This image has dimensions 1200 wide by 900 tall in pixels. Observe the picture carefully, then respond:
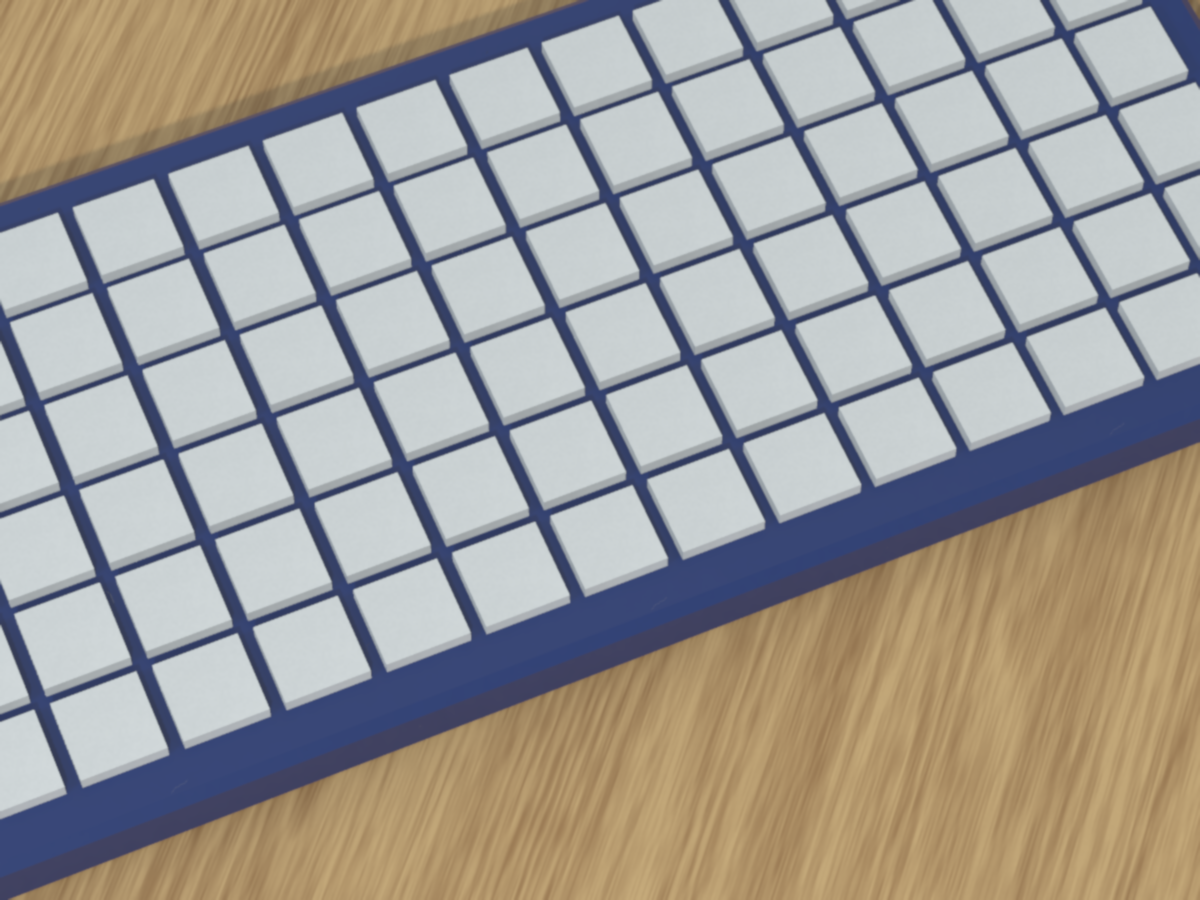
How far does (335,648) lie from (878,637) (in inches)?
3.91

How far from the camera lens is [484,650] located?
733mm

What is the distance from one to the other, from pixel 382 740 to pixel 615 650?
0.045 metres

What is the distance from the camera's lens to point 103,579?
740 mm

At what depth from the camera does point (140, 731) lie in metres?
0.722

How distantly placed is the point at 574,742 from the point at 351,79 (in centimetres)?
14.9

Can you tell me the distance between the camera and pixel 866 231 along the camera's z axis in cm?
77.2

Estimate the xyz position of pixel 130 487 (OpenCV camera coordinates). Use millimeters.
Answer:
(-85, 7, 745)

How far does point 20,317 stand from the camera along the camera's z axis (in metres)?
0.766

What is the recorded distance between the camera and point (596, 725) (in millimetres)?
742

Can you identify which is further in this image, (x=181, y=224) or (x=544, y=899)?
(x=181, y=224)

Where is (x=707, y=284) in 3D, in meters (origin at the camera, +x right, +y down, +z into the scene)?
(0.020, -0.031, 0.766)

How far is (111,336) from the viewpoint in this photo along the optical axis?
2.506 ft

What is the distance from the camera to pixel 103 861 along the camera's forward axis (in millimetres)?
726

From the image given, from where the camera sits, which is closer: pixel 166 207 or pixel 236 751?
pixel 236 751

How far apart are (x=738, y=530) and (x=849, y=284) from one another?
0.056 m

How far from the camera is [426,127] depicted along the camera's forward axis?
782 mm

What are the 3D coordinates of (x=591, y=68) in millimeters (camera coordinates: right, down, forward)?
(-2, -73, 789)

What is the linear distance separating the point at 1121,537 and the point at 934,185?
0.076 m

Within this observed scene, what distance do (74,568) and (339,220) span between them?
86 mm
